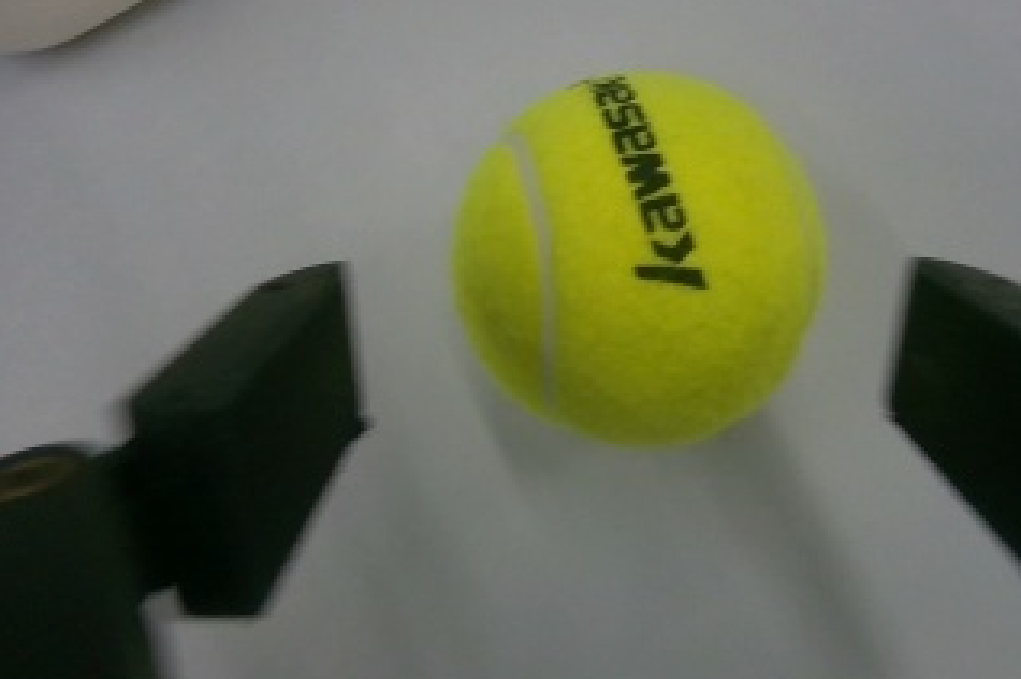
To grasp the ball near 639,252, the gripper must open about 0.06 metres.
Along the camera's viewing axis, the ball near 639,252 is 0.10 metres out.
